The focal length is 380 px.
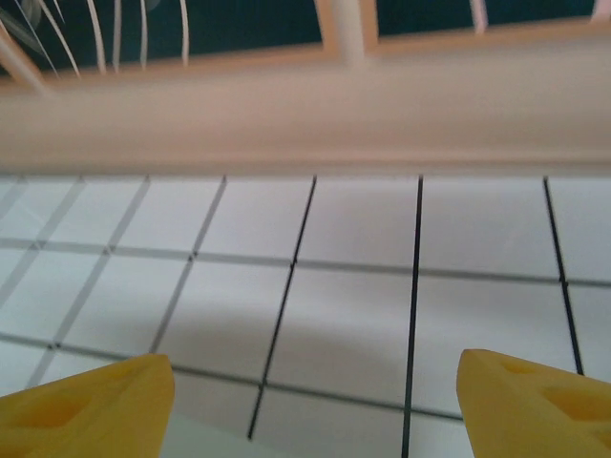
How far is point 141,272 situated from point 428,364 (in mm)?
263

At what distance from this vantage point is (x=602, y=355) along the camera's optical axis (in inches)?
9.05

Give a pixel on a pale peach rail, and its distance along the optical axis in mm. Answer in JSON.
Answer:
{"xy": [305, 115], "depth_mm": 358}

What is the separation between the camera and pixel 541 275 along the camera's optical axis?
0.875 ft

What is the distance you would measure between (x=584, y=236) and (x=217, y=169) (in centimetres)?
34.2

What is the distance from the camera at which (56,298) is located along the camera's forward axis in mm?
361

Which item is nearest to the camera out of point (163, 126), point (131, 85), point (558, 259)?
point (558, 259)

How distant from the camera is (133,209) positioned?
1.343 feet

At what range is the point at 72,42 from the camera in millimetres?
351

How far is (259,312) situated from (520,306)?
191 mm

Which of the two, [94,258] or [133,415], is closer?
[133,415]

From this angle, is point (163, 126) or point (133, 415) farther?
point (163, 126)

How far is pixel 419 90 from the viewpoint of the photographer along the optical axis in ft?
1.017

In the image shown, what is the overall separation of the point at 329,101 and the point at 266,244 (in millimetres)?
141

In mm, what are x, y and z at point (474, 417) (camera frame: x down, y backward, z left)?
(41, -83, -38)

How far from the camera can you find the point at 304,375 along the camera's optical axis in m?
0.265

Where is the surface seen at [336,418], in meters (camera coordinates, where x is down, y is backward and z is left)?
(0.121, -0.244, -0.020)

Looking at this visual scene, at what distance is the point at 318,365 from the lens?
0.267 metres
